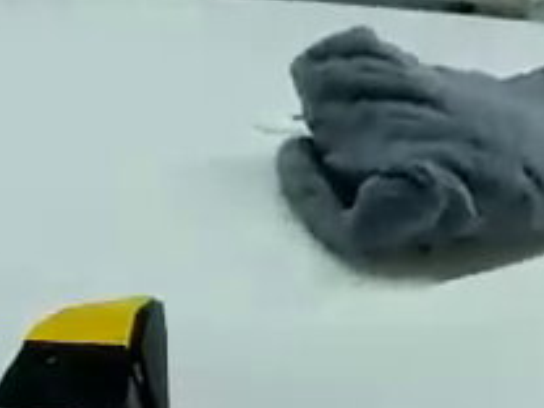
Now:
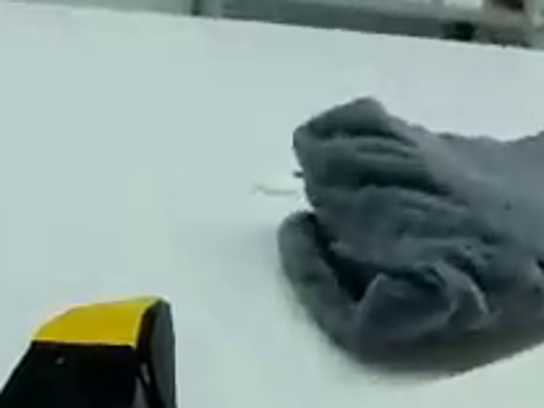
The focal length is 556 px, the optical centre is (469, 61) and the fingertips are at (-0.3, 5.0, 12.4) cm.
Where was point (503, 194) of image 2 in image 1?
[492, 110]
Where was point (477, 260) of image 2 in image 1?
[465, 163]
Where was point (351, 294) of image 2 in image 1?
[344, 200]
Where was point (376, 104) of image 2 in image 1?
[370, 32]
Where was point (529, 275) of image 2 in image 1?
[516, 181]
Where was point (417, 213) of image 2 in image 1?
[407, 122]
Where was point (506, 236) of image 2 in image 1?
[494, 142]
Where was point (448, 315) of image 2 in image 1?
[437, 214]
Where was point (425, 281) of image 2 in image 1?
[415, 179]
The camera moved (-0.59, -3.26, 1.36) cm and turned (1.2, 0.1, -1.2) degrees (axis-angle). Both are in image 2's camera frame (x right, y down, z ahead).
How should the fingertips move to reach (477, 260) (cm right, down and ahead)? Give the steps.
Same point in image 1: (465, 163)
Lens distortion: too large to triangulate
Depth by eye ~ 21.2 cm
Right of the camera ~ 0.3 cm
Down from the camera ~ 7.9 cm
Offset = (right, down, depth) - fingertips = (0.3, 7.9, 21.2) - (-0.3, 5.0, 12.4) = (0.6, 2.9, 8.8) cm
Between the fingers? no
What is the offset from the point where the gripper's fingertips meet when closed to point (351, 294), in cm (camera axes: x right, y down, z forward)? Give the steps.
Same point in image 1: (344, 200)
Lens distortion: too large to triangulate
Depth by eye ~ 21.7 cm
Right of the camera ~ -5.0 cm
Down from the camera ~ 9.9 cm
Offset = (right, down, depth) - fingertips = (-5.0, 9.9, 21.7) - (-0.3, 5.0, 12.4) = (-4.7, 4.9, 9.3) cm
Between the fingers? no
